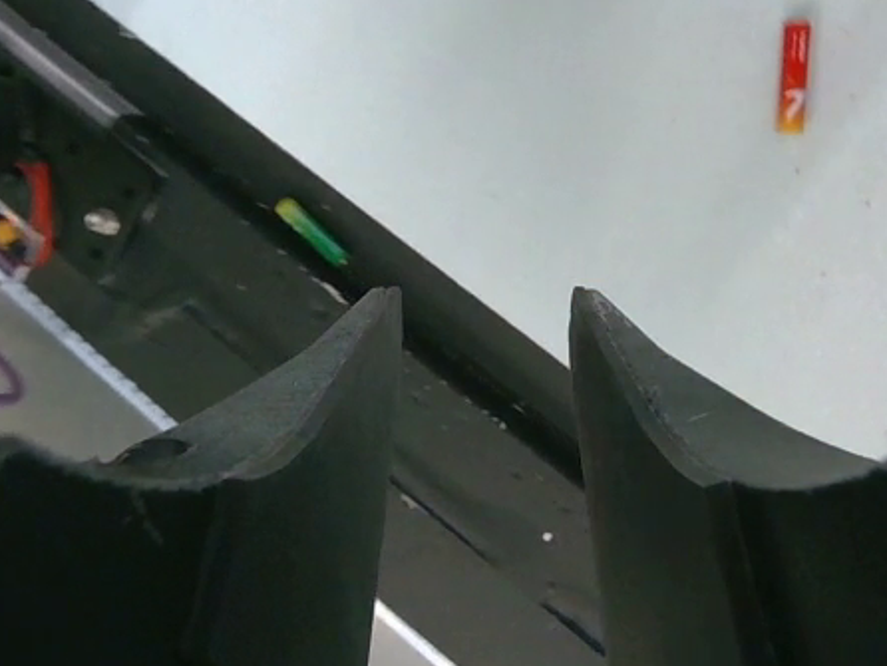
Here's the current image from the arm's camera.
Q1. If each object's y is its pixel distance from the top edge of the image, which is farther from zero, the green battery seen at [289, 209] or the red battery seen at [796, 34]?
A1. the green battery

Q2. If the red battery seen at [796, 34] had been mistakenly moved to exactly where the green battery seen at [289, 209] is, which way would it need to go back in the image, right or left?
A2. right

